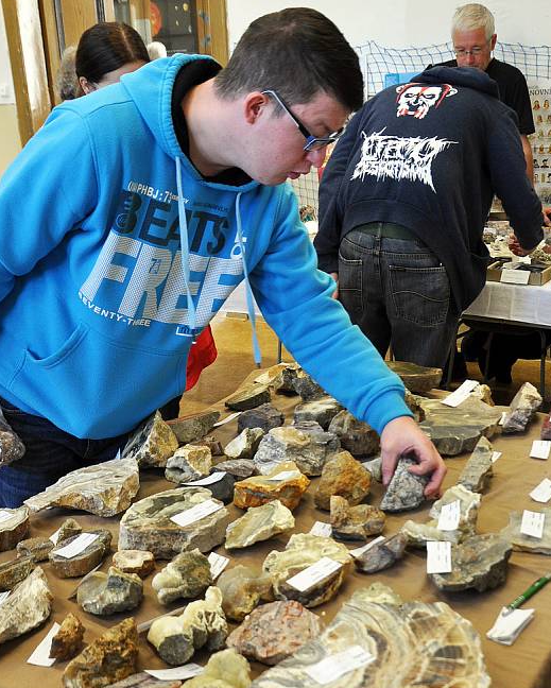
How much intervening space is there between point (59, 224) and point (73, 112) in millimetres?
196

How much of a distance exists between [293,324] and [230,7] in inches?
198

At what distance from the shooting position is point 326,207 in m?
2.96

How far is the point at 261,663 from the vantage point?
1.06 m

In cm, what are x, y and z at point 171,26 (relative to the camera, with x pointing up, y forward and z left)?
(274, 644, 90)

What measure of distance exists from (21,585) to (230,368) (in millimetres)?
3590

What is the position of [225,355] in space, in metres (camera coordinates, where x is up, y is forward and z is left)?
(-0.08, 5.06, 0.34)

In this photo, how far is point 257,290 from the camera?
66.9 inches

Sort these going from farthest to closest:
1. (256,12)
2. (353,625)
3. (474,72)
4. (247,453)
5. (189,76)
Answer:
(256,12) > (474,72) > (247,453) > (189,76) > (353,625)

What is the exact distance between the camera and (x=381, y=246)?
2.66 m

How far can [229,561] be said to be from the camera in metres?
1.33

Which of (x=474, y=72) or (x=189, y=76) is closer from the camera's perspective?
(x=189, y=76)

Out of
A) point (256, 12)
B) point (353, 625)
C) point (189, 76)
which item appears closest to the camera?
point (353, 625)

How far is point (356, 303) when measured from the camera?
2840mm

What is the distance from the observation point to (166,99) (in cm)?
132

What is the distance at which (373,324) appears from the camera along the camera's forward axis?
286 centimetres

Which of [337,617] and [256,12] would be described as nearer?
[337,617]

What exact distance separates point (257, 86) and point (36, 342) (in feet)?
2.12

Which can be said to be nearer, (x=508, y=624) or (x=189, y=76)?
(x=508, y=624)

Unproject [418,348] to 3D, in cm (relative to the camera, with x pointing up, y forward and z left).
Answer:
(-2, 277, -54)

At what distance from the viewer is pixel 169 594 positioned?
1.19 m

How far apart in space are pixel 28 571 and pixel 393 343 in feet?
6.01

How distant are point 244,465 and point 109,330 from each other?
0.45 m
